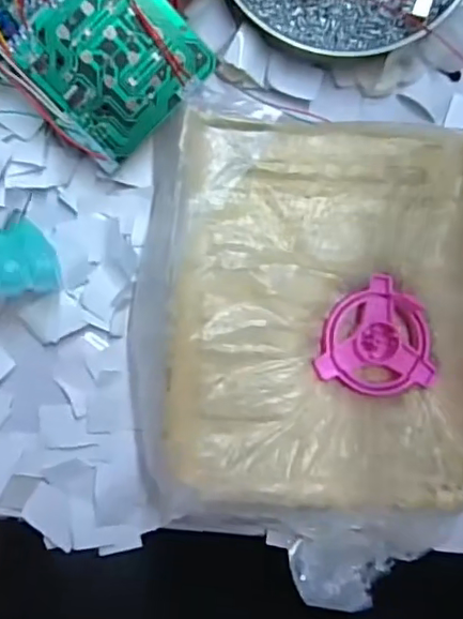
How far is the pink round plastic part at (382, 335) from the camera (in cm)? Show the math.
Endpoints: (312, 362), (435, 362)
Actual span ≈ 5.8 cm
Span in the image = 435 − 312 = 123 px
Focal length ≈ 610 px
Depth = focal length × actual span ÷ span in the image = 610 × 5.8 ÷ 123 = 28.8 cm
